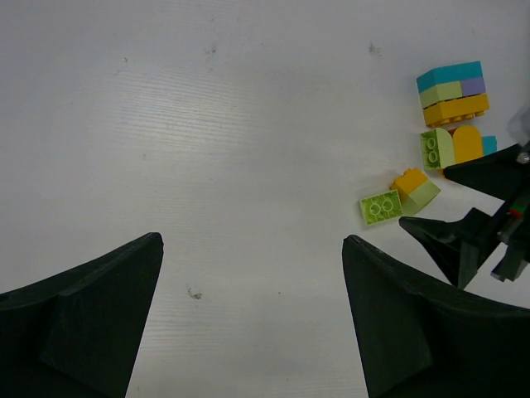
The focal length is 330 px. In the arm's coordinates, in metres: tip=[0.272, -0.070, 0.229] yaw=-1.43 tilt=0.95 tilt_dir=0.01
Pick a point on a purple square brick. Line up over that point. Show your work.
Purple square brick: pixel (472, 86)
Going straight down, the gripper lands at: (223, 228)
Error right in the picture ≈ 0.283 m
Error up in the picture ≈ 0.165 m
Picture right, in the arm's axes = (cos(yaw), sin(yaw)) = (cos(-1.43), sin(-1.43)) = (0.140, -0.990)
Picture up, in the arm's axes = (-sin(yaw), cos(yaw)) = (0.990, 0.140)
Move = error right × picture right + error up × picture up = 0.283 × (0.140, -0.990) + 0.165 × (0.990, 0.140) = (0.203, -0.257) m
New position = tip + move = (0.272, -0.070) + (0.203, -0.257) = (0.475, -0.327) m
Distance to move = √(0.203² + (-0.257)²) = 0.328 m
Lined up before the move (within 0.02 m)? 0.328 ≥ 0.02, so no
